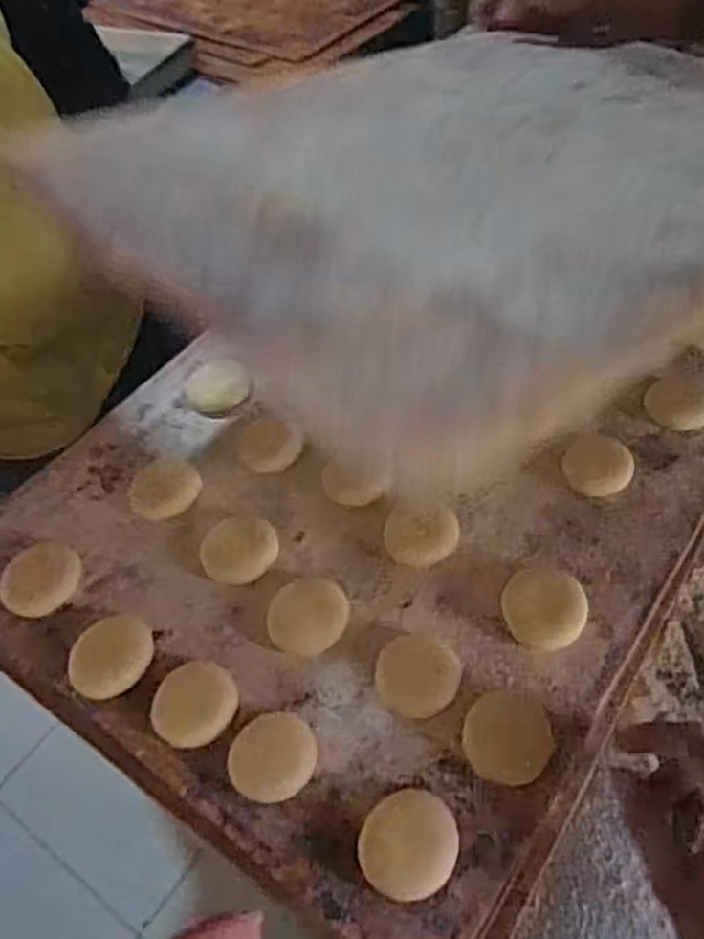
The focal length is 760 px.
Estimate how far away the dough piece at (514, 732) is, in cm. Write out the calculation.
Edges: (508, 688), (508, 786)
Real size ≈ 5.3 cm
Size in the image = 786 - 688 = 98 px
Distance from the camera = focal length × real size / size in the image = 760 × 5.3 / 98 = 41.1 cm
